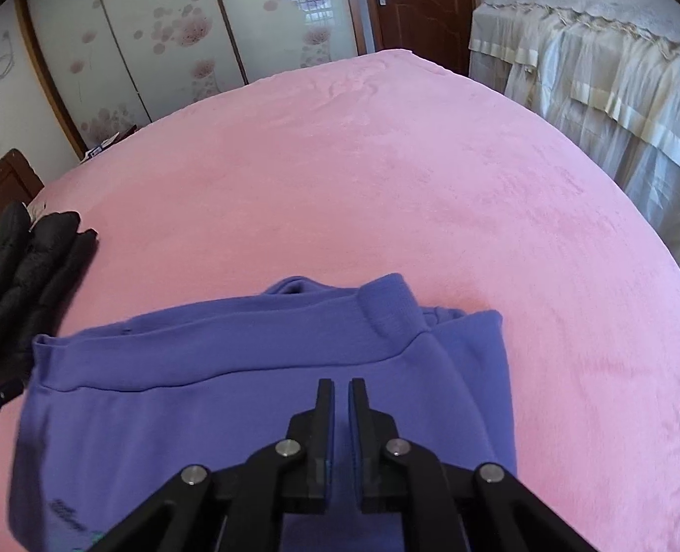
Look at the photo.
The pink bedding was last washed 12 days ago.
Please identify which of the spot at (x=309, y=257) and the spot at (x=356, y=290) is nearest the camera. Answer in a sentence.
Between the spot at (x=309, y=257) and the spot at (x=356, y=290), the one more in the foreground is the spot at (x=356, y=290).
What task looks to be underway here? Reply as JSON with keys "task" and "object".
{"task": "handling or folding clothing, exact step unclear", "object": "purple garment"}
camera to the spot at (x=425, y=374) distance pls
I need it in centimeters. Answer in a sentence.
From where the picture was taken, the spot at (x=425, y=374) is about 16.0 centimeters away.
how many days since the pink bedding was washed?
12 days
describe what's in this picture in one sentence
A black two-finger gripper is held over a folded purple garment on a pink-covered bed, with a dark puffy item at the left and floral-patterned panels and a ruffled, sheer pale cover in the background.
